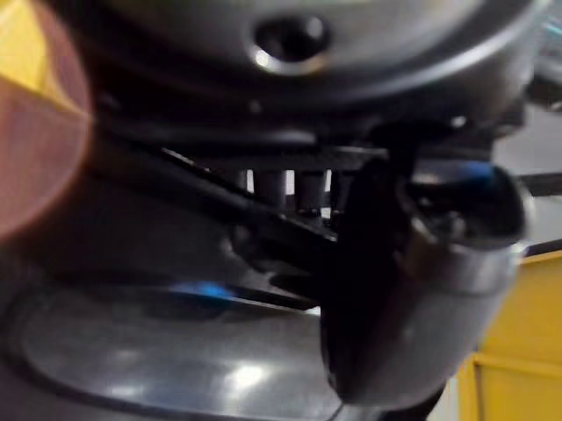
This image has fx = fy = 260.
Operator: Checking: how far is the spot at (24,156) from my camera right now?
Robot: ~49 mm
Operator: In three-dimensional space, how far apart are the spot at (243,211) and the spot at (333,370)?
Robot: ~48 mm
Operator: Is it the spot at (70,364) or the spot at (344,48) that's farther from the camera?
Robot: the spot at (70,364)
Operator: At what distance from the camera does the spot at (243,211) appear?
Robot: ~67 mm
